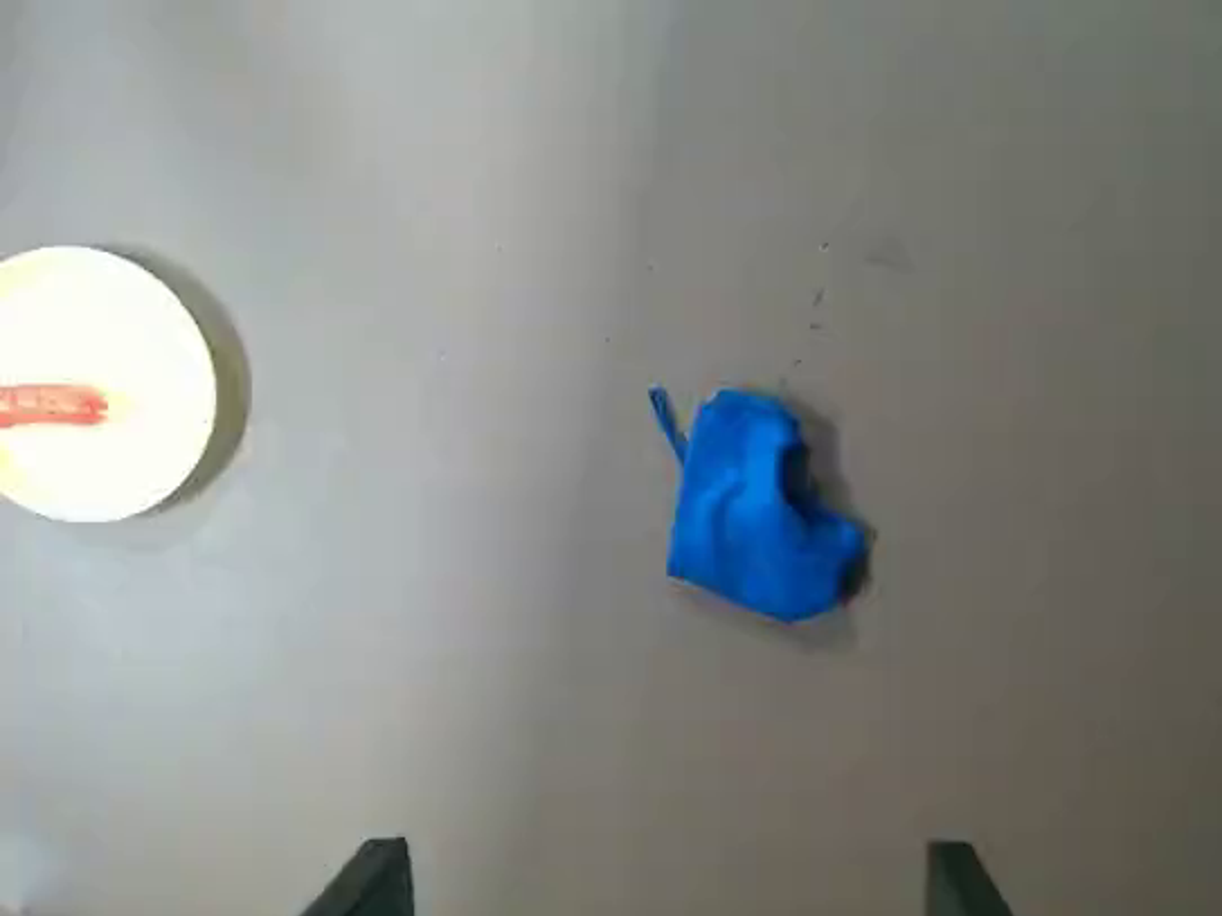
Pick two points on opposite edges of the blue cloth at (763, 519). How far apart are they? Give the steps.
Physical size ≈ 15.2 cm
Edge pixels: (750, 391), (773, 615)
Size in the image = √((773 − 750)² + (615 − 391)²) = 225 px
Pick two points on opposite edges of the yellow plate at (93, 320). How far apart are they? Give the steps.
Physical size ≈ 18.2 cm
Edge pixels: (108, 253), (108, 521)
Size in the image = 521 − 253 = 268 px
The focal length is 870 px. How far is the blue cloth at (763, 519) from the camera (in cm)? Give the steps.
Distance = focal length × physical size / size in the image = 870 × 15.2 / 225 = 58.8 cm
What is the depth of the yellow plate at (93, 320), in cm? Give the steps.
Distance = focal length × physical size / size in the image = 870 × 18.2 / 268 = 59.1 cm
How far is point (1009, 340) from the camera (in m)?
0.606
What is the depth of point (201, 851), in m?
0.642
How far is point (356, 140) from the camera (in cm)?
58.9
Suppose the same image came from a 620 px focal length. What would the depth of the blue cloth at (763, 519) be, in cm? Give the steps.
Distance = focal length × physical size / size in the image = 620 × 15.2 / 225 = 41.9 cm
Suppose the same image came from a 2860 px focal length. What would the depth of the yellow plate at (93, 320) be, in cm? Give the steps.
Distance = focal length × physical size / size in the image = 2860 × 18.2 / 268 = 194.2 cm
